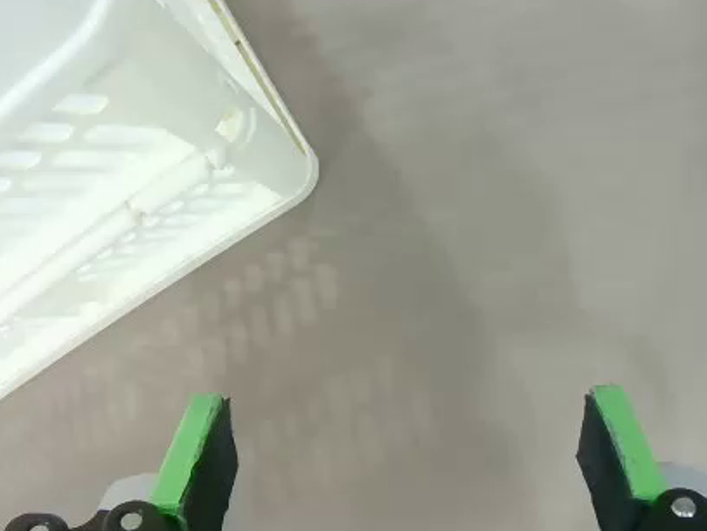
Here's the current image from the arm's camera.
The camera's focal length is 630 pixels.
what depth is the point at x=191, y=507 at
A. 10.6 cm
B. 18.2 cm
A.
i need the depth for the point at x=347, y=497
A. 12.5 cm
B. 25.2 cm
B.
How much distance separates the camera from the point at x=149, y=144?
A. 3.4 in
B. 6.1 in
B.
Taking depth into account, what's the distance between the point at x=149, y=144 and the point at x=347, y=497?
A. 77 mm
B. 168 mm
B.
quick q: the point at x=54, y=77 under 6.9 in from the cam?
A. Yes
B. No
A.
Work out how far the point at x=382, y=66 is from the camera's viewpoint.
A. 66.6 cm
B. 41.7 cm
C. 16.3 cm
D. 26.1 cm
D.
